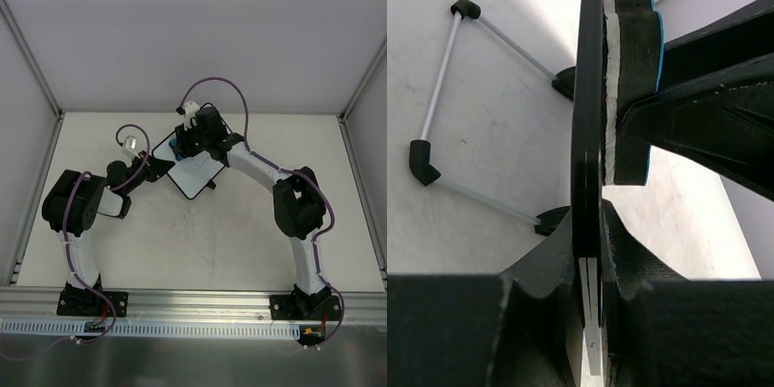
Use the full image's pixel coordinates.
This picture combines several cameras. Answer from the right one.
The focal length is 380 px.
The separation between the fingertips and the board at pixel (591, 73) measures 7.2 cm.
